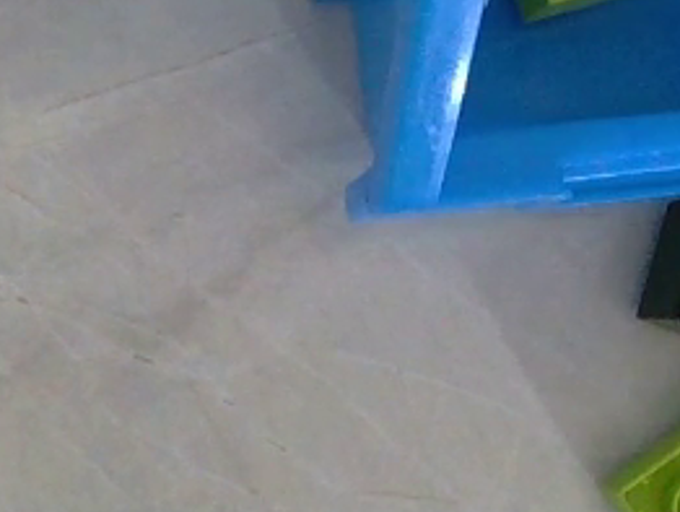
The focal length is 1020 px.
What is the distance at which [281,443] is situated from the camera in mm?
254

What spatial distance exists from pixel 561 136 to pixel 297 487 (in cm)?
10.6

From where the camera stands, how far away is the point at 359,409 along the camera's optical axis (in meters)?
0.258

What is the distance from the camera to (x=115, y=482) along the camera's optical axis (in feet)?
0.808

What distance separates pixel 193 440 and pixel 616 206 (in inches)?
4.91

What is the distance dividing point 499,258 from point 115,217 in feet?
0.323

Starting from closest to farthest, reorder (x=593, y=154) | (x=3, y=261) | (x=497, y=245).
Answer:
(x=593, y=154) → (x=3, y=261) → (x=497, y=245)

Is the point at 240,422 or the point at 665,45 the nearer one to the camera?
the point at 240,422

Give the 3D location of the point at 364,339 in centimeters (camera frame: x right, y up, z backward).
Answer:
(0.6, -2.1, -25.9)

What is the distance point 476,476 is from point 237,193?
0.305ft

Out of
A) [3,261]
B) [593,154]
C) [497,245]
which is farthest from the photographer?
[497,245]

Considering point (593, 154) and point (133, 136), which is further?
point (133, 136)

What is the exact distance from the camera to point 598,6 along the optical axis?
273mm

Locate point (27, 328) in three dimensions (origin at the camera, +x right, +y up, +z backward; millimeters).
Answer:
(-76, -18, -244)

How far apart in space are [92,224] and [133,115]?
2.9cm

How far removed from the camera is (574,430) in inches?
10.54

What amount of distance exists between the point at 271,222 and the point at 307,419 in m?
0.050

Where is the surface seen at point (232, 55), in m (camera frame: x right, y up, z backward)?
(-0.028, 0.051, -0.257)

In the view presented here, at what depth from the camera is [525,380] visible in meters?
0.266

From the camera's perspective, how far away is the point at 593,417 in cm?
26.9

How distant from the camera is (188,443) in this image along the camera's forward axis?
250 millimetres

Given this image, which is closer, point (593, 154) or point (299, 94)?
point (593, 154)

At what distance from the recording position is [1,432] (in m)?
0.242
